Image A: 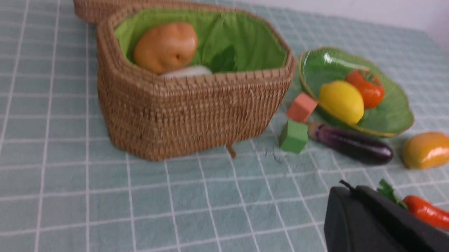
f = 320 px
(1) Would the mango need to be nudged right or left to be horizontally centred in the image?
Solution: Left.
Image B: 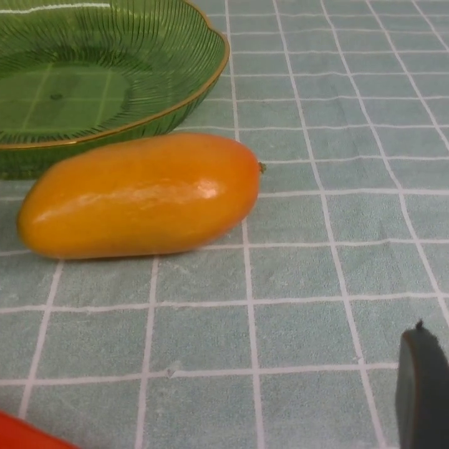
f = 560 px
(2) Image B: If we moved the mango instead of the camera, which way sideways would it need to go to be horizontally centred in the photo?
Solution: Right.
